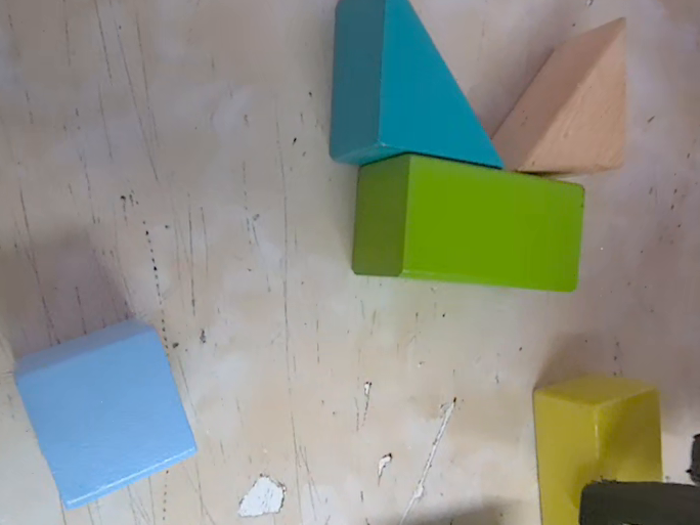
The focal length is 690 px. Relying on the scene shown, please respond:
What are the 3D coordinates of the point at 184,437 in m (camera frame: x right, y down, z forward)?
(-0.037, 0.037, 0.152)

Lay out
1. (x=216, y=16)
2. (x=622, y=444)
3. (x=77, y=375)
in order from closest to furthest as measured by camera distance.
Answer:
(x=77, y=375) < (x=216, y=16) < (x=622, y=444)

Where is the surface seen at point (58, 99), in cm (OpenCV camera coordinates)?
(-6.9, -3.5, 17.1)

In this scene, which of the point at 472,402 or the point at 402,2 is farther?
the point at 472,402

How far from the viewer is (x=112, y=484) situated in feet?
0.477

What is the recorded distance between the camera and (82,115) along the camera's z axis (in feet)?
0.569

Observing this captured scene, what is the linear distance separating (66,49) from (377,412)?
12.3 centimetres

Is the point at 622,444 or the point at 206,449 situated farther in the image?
the point at 622,444

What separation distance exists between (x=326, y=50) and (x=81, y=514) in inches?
5.31

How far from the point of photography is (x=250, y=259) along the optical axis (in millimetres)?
191

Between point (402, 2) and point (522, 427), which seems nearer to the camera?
point (402, 2)

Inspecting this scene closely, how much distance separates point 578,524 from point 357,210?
4.60 inches

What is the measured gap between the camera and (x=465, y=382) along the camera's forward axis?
22.2 cm

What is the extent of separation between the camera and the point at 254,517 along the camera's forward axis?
0.622ft

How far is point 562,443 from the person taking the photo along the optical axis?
0.732 ft

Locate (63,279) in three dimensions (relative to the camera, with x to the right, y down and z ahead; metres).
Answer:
(-0.070, 0.005, 0.170)

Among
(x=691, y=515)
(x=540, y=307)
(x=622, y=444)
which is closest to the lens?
(x=691, y=515)

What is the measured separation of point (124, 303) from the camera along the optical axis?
17.6 centimetres

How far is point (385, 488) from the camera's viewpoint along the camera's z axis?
0.684 feet

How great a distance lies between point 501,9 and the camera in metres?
0.230

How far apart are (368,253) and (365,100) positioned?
0.038 metres

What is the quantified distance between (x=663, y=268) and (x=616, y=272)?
0.025 metres

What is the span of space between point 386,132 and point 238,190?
43mm
